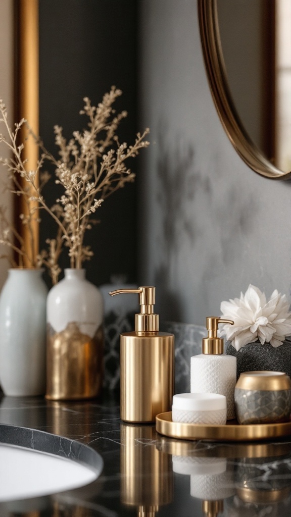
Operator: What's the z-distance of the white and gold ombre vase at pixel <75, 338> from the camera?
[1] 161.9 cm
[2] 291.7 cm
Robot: 1
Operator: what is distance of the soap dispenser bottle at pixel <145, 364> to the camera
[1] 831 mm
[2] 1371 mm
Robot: 2
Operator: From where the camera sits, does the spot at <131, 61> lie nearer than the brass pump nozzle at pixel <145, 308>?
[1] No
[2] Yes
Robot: 1
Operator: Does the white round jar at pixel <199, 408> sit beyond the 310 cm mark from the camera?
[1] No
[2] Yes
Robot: 1
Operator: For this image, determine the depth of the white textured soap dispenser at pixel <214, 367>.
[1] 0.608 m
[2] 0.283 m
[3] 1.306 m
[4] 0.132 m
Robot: 3
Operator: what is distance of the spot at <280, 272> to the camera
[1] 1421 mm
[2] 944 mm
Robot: 1
